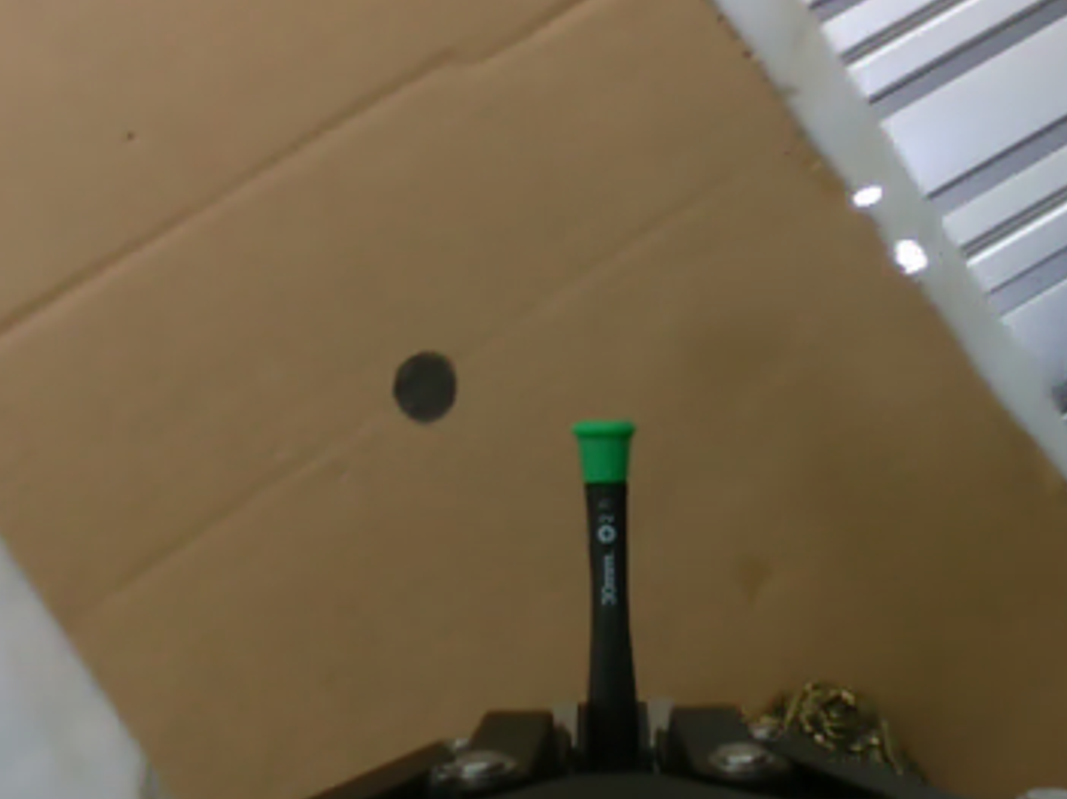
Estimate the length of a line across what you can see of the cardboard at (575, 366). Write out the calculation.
True size: about 28.8 cm
Endpoints: (113, 697), (838, 179)
Size in the image = sqrt((838 - 113)^2 + (697 - 179)^2) = 891 px
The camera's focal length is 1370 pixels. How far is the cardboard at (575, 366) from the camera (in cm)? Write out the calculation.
Depth = focal length * true size / size in the image = 1370 * 28.8 / 891 = 44.3 cm
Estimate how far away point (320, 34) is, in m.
0.457
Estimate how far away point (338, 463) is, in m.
0.442
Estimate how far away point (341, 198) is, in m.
0.452
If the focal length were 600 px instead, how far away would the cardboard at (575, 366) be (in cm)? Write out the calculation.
Depth = focal length * true size / size in the image = 600 * 28.8 / 891 = 19.4 cm
